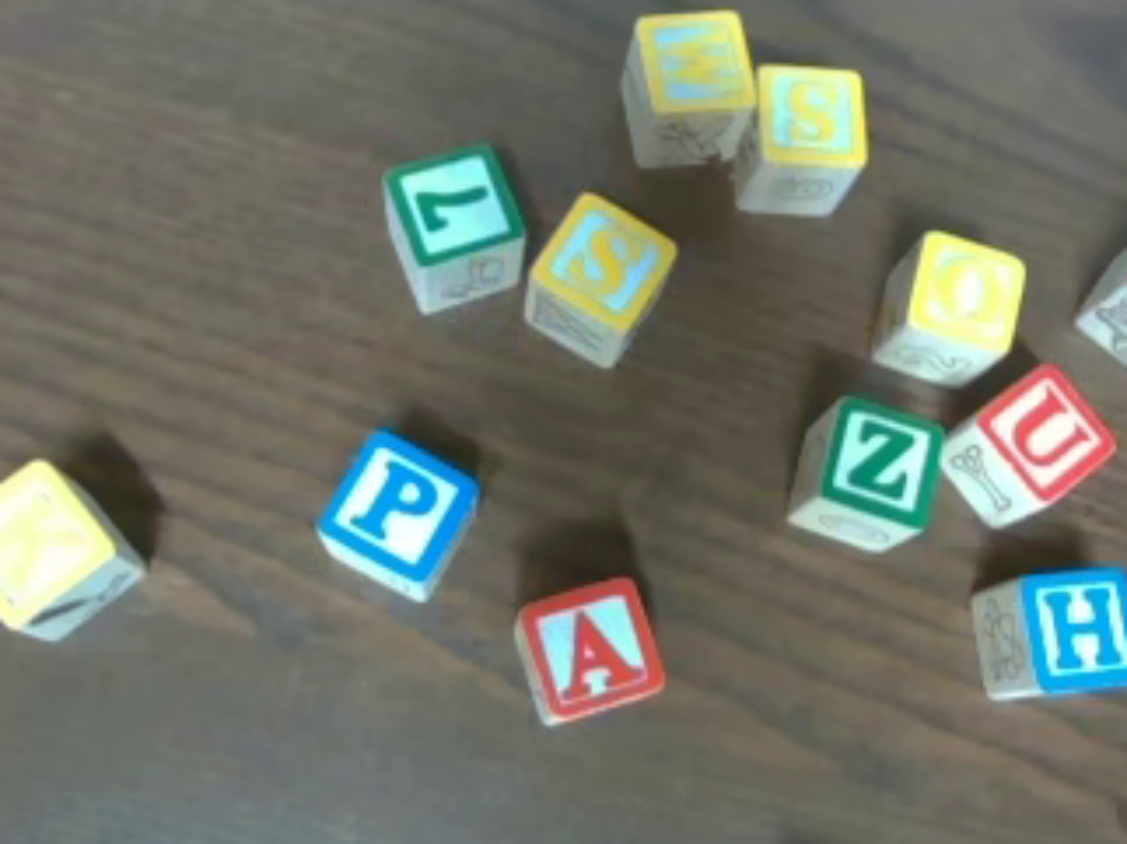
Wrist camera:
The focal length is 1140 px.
Does moving the yellow cube @ (946, 323) rightward, as the camera sees it, eat into the gap between it and the block @ (36, 548)? No
If you tore the picture into two strips with a vertical tear separating the yellow cube @ (946, 323) from the block @ (36, 548), which strip would the yellow cube @ (946, 323) be on, the left or right strip? Right
